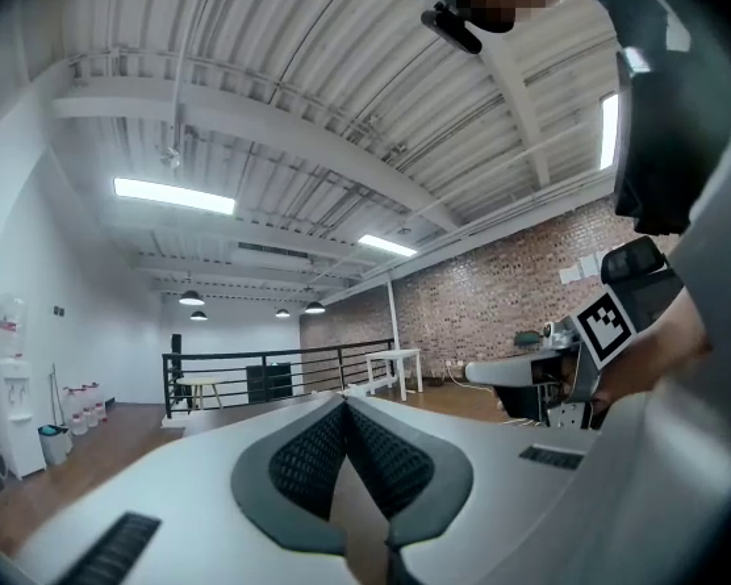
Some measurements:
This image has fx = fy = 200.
How distant is the point at (242,266) from the point at (409,376) in cm? No need to be exact. 467 cm.
Under 200 cm from the camera, the point at (391,218)? No.
Give an estimate of the distance between the point at (291,243) and the point at (430,189). (in cm) No need to be exact. 245 cm.
Estimate the real-world distance between the point at (303,233) and the point at (391,218). (in cm) No need to be exact. 162 cm.
Camera distance of the point at (318,297) in cm? No need to be exact. 620 cm.
Give me the depth of the point at (430,189). (in cm) No need to be exact. 275 cm.
Camera-wise, the point at (303,233) or the point at (409,376), which is closer? The point at (303,233).
